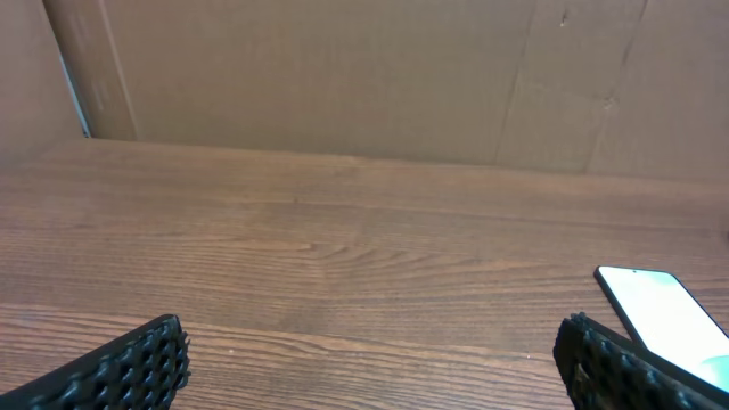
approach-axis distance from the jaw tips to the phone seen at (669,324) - 16.7 cm.
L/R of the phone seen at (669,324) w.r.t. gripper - Right.
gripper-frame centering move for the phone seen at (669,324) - 26.0 cm right, then 15.6 cm down.
